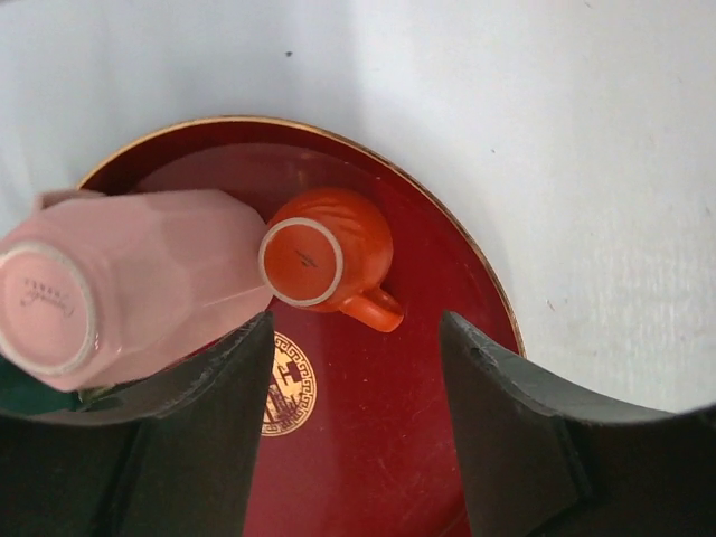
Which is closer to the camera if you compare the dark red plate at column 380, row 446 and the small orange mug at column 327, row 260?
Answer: small orange mug
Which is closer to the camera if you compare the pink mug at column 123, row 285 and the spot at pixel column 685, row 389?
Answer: pink mug at column 123, row 285
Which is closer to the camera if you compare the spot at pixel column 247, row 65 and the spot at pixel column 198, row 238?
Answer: spot at pixel column 198, row 238
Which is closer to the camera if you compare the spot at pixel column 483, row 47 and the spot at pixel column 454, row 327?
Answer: spot at pixel column 454, row 327
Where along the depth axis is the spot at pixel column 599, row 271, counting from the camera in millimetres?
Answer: 215
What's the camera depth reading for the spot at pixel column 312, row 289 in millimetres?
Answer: 189
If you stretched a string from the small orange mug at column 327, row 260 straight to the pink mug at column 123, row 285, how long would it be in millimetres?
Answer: 77
